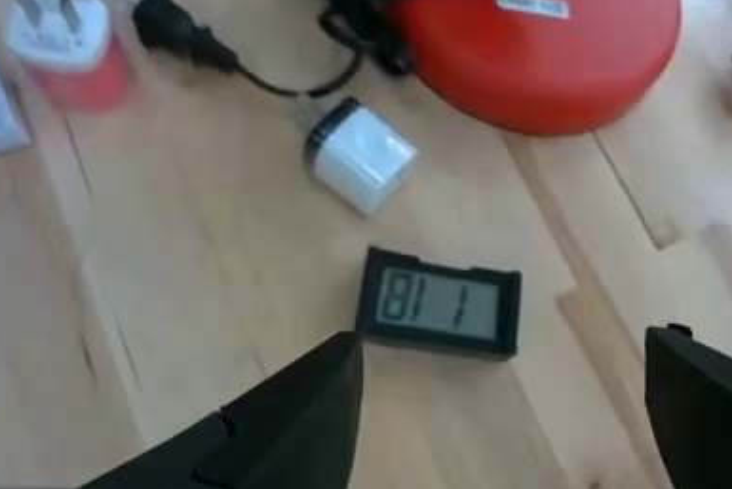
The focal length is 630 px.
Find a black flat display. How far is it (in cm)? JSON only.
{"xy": [438, 303], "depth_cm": 24.5}
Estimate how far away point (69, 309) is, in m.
0.226
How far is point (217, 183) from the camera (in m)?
0.252
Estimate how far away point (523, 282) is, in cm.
27.1
